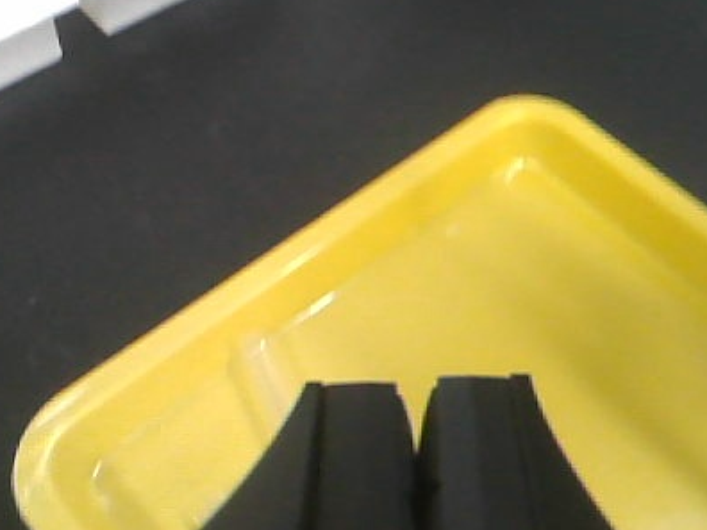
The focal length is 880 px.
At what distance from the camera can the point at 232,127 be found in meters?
0.51

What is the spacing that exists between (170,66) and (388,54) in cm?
13.2

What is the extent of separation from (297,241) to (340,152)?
0.09 meters

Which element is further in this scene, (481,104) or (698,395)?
(481,104)

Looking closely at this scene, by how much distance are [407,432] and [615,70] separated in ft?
1.56

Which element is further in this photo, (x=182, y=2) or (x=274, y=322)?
(x=182, y=2)

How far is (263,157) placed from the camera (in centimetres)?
49.5

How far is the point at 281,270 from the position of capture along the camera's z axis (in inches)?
16.39

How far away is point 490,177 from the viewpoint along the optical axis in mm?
480

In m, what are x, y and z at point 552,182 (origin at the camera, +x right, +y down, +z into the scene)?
(0.110, -0.045, 0.478)

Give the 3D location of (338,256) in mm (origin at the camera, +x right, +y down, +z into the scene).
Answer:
(-7, -4, 434)

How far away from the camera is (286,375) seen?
422mm

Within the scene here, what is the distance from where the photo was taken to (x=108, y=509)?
0.39m

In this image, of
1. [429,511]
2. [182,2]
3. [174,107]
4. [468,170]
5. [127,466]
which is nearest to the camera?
[429,511]

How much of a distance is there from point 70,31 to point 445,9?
234 mm

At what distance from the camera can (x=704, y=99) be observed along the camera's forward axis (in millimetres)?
520

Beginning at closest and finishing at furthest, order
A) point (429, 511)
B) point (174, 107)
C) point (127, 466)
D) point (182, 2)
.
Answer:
point (429, 511) < point (127, 466) < point (174, 107) < point (182, 2)

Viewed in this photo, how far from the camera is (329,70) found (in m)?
0.53

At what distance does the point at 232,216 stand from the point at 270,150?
0.05m

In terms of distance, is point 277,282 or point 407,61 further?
point 407,61

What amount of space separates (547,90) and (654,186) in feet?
0.36

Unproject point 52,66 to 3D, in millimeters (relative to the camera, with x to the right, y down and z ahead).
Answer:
(-177, -118, 531)

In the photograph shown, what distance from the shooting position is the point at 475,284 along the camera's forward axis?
44.9 centimetres
